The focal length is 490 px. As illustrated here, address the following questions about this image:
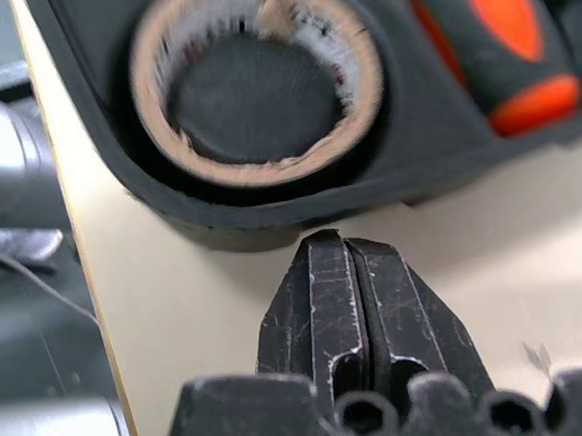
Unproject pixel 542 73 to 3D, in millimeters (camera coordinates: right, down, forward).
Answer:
(60, -34, 115)

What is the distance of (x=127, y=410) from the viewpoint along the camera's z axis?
0.359 feet

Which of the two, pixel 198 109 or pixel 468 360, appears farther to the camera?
pixel 198 109

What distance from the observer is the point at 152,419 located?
10.8cm

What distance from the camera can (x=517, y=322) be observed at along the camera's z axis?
113 mm

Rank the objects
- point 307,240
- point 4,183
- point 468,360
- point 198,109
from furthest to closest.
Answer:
point 4,183 > point 198,109 > point 307,240 > point 468,360

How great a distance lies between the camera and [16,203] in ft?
1.164

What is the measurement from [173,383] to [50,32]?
0.272 ft

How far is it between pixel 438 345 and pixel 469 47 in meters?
0.084

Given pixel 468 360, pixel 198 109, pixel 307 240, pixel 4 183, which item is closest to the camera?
pixel 468 360

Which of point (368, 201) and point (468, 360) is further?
point (368, 201)

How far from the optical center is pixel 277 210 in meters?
0.099

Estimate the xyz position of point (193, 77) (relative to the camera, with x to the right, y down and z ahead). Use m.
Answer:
(-0.023, -0.033, 0.119)

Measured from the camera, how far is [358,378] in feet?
0.211

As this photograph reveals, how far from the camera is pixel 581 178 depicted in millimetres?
125

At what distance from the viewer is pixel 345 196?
0.100 meters

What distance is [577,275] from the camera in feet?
0.381

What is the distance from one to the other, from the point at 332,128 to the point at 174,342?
0.200ft

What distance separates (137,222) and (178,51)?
0.042m

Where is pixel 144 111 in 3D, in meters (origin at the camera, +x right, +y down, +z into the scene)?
(-0.031, -0.023, 0.107)

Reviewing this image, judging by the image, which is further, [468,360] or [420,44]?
[420,44]

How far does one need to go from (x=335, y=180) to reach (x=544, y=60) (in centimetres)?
5.9

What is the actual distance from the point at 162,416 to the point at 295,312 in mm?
56
